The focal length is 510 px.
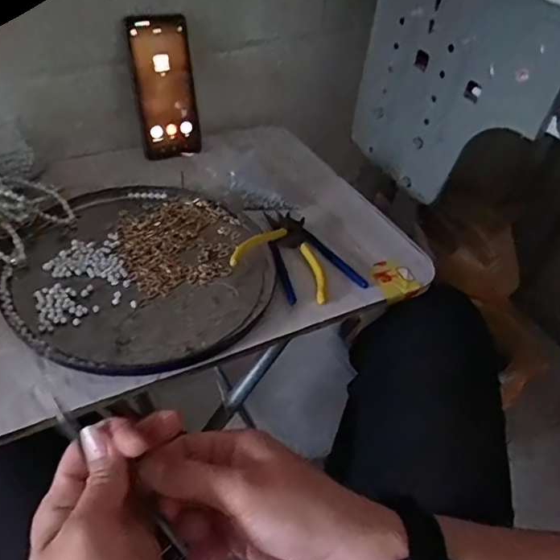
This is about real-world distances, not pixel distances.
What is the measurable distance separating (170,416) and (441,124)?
0.55 m

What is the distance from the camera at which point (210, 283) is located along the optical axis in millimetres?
514

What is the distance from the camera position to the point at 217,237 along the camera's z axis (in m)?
0.57

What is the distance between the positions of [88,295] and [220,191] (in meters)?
0.20

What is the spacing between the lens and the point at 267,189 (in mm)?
622

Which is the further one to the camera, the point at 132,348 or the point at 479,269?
the point at 479,269

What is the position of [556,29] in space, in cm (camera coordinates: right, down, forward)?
(26.0, -23.6, 49.9)

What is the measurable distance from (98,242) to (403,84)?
45.3cm

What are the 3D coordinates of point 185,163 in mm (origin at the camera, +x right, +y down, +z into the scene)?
(-117, -143, 632)

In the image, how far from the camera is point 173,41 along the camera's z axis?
0.64m

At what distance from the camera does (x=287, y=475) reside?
0.26 meters

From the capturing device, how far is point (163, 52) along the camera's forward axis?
64.0 centimetres

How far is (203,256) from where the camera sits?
1.779 feet

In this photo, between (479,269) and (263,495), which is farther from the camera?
(479,269)

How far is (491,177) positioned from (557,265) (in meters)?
0.32

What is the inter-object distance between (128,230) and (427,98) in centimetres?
41.4

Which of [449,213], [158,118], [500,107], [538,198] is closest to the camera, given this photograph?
[500,107]

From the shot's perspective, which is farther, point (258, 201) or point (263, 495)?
point (258, 201)

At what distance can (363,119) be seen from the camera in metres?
0.80

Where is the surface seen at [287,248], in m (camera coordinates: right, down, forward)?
(0.008, -0.035, 0.567)

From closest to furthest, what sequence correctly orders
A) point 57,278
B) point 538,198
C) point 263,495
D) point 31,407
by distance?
1. point 263,495
2. point 31,407
3. point 57,278
4. point 538,198

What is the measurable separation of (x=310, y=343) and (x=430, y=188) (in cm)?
41.8

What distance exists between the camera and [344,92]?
0.80 m
